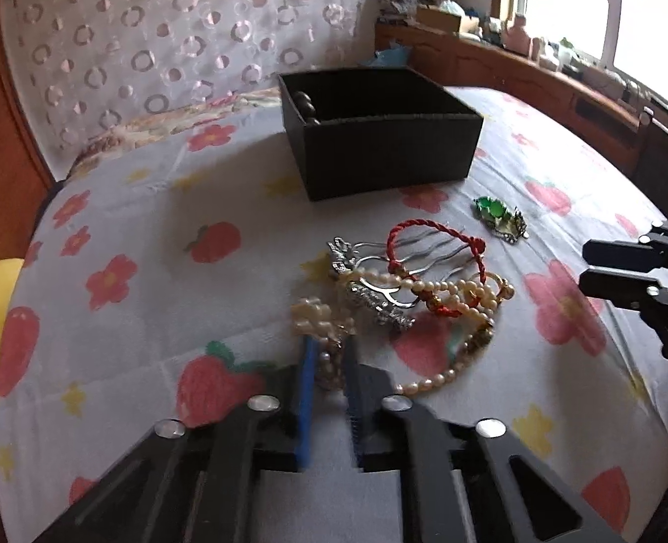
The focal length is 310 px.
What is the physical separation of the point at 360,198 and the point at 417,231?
0.046 metres

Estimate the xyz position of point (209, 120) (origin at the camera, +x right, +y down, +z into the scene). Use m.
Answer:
(-0.465, -0.566, 0.971)

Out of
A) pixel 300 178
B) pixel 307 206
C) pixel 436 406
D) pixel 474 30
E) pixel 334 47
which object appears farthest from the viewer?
pixel 334 47

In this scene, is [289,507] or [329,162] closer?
[289,507]

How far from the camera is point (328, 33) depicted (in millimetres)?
1585

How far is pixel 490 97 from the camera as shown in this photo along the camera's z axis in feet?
1.198

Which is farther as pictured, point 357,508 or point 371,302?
point 371,302

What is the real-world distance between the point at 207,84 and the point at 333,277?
6.617 ft

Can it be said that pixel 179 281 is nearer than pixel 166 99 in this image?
Yes

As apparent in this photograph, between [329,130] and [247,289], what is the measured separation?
0.099 m

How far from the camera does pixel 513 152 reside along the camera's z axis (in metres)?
0.254

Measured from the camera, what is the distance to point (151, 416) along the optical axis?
0.363 feet

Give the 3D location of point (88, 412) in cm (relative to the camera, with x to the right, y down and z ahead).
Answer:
(-12.7, 7.4, 10.7)

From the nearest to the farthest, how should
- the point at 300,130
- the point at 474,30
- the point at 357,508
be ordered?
1. the point at 357,508
2. the point at 300,130
3. the point at 474,30

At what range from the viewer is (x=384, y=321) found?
13.3 centimetres

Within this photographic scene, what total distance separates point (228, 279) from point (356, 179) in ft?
0.336

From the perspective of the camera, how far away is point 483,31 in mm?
1225

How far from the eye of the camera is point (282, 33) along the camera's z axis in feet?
4.942

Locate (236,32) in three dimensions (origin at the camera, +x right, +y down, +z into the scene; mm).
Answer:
(-599, -1480, 1384)

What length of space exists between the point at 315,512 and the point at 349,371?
6.0 centimetres

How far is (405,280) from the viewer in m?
0.138

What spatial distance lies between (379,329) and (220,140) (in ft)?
0.801

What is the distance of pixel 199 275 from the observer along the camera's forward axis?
0.163 metres
